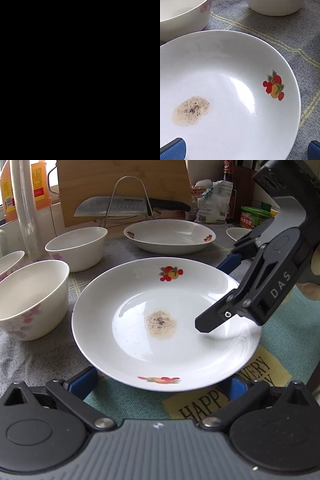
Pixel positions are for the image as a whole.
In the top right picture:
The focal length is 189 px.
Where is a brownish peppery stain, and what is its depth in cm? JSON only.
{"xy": [191, 110], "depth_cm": 17.6}
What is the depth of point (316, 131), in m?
0.158
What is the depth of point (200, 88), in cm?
18.8
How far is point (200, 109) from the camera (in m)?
0.176
